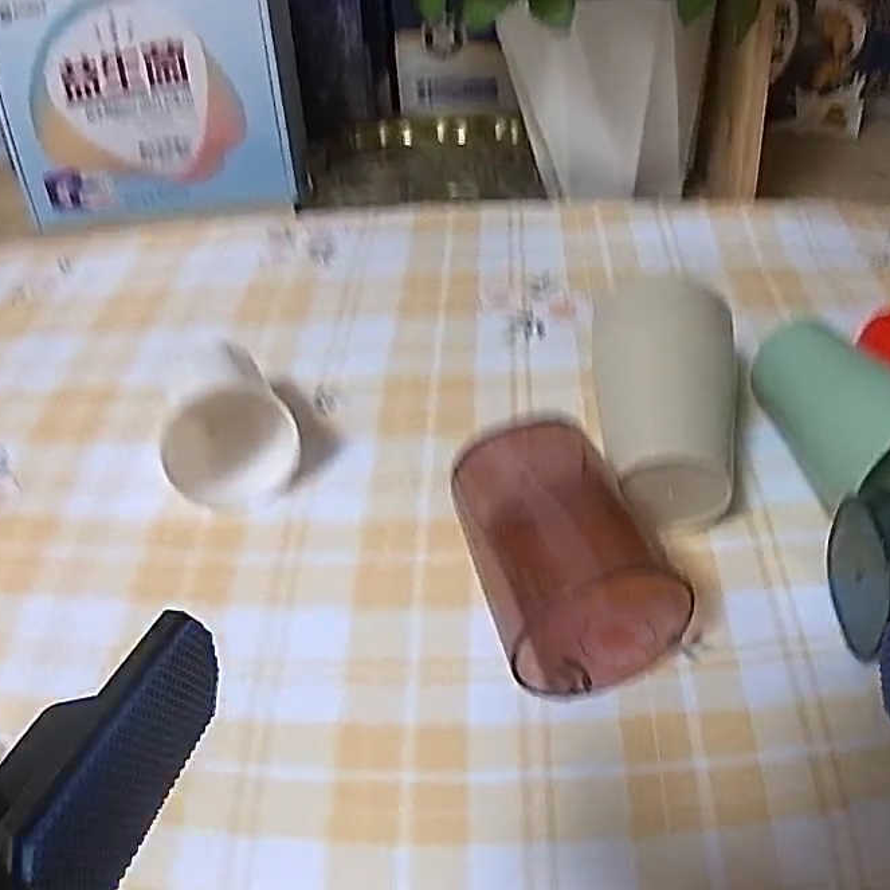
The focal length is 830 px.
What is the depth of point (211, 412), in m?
0.354
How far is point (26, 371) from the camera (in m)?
0.457
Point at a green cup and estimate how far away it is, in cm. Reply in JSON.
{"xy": [866, 431], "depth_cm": 32.4}
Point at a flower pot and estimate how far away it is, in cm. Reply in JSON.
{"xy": [612, 86], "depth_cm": 55.5}
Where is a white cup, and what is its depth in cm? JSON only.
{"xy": [231, 443], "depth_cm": 36.7}
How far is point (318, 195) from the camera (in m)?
0.683
